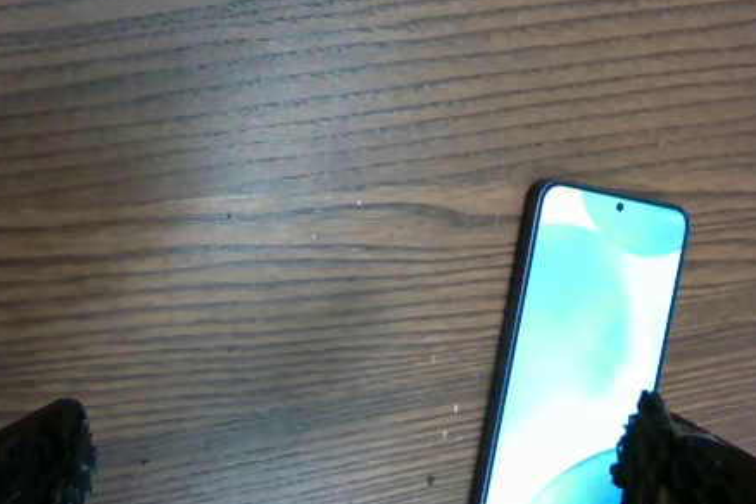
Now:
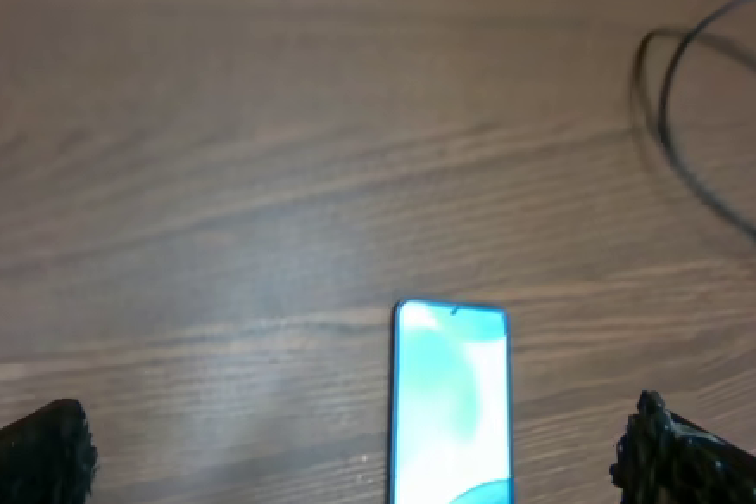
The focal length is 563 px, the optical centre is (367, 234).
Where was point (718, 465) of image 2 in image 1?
on the gripper
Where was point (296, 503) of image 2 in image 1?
[354, 465]
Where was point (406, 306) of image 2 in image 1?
[552, 192]
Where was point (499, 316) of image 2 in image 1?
[680, 218]
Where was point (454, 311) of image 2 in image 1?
[620, 206]
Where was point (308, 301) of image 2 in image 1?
[400, 167]
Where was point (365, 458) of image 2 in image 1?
[456, 408]
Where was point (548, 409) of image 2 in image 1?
[701, 350]
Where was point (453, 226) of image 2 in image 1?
[635, 64]
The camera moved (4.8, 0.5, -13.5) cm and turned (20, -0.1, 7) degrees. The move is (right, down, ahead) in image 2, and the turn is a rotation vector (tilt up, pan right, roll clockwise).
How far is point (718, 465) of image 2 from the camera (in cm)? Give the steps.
Match in image 1: it moves with the camera, so can't triangulate
Depth by eye ≈ 7.4 cm
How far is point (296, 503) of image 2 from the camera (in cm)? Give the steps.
Match in image 1: (354, 465)
Lens distortion: small
With the camera's turn undone = (354, 465) rotated by (-20, 0.1, -7) degrees = (401, 746)
Disparity in y = 746 − 503 = 243 px
Pixels from centre = 746 − 234 = 512 px
Depth = (focal length × move down − pixels from centre × move ahead) / disparity = (563 × 0.5 − 512 × (-13.5)) / 243 = (281.5 − (-6912)) / 243 = 7193.5 / 243 = 29.6 cm
